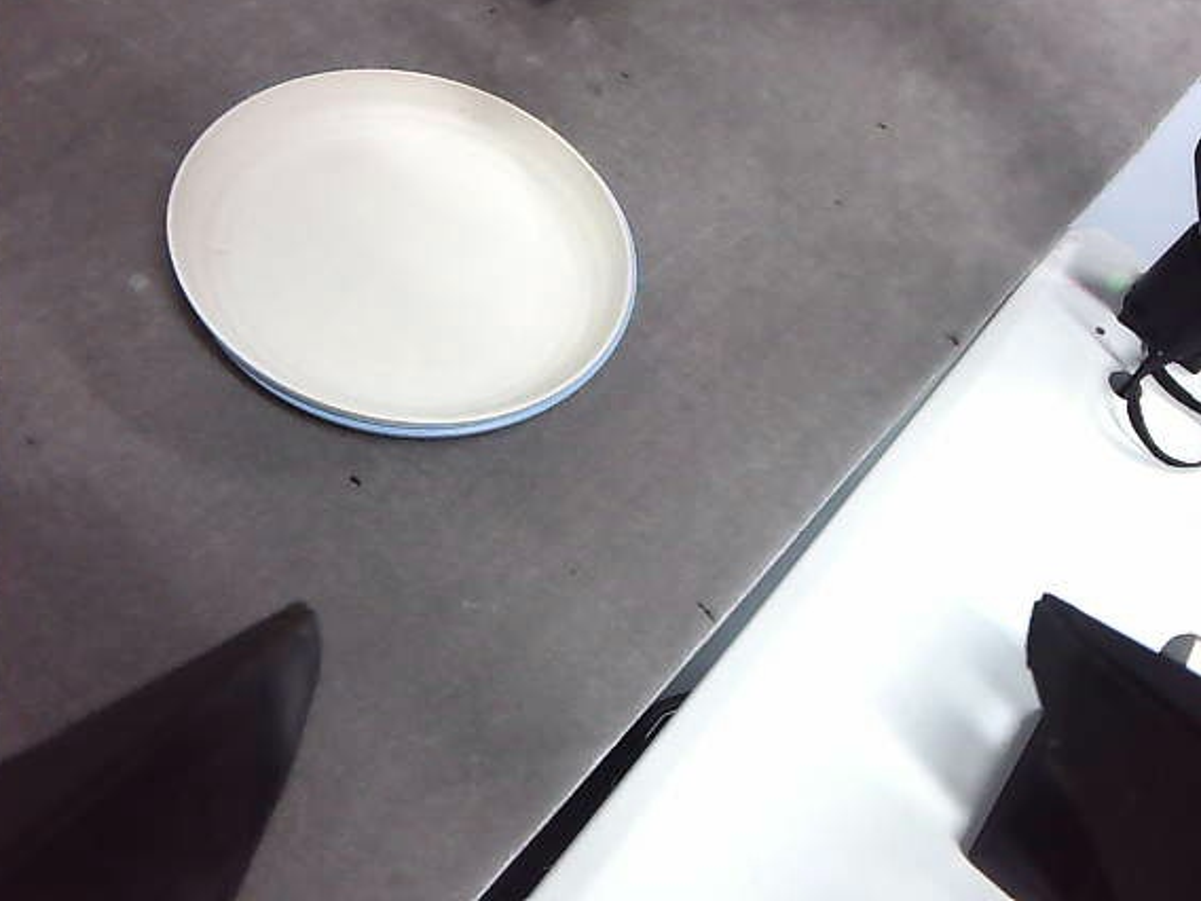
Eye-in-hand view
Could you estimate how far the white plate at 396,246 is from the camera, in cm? 46.3 cm
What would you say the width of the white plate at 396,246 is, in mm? 208 mm
